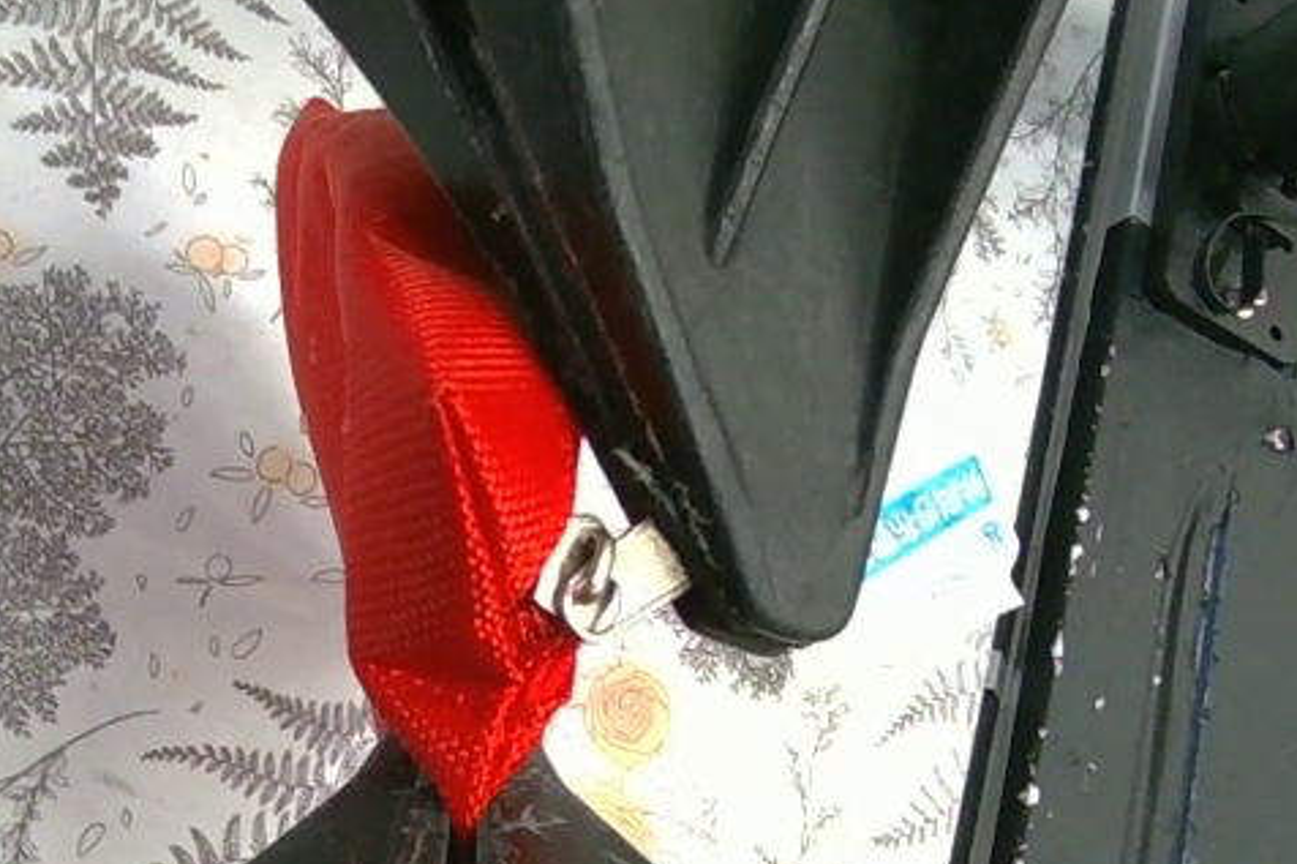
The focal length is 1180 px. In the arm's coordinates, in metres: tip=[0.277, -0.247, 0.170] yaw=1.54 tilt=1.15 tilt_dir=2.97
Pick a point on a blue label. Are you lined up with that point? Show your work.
Blue label: pixel (944, 500)
Spot straight below the gripper: (462, 715)
Offset right in the picture ~ 0.195 m
Offset up in the picture ~ 0.091 m
Picture right, in the arm's axes = (cos(yaw), sin(yaw)) = (cos(1.54), sin(1.54)) = (0.031, 1.000)
Picture up, in the arm's axes = (-sin(yaw), cos(yaw)) = (-1.000, 0.031)
Move = offset right * picture right + offset up * picture up = 0.195 * (0.031, 1.000) + 0.091 * (-1.000, 0.031) = (-0.085, 0.198) m
New position = tip + move = (0.277, -0.247) + (-0.085, 0.198) = (0.192, -0.049) m
Length of the move = sqrt((-0.085)**2 + 0.198**2) = 0.215 m
Lined up (within 0.02 m)? 0.215 >= 0.02, so no
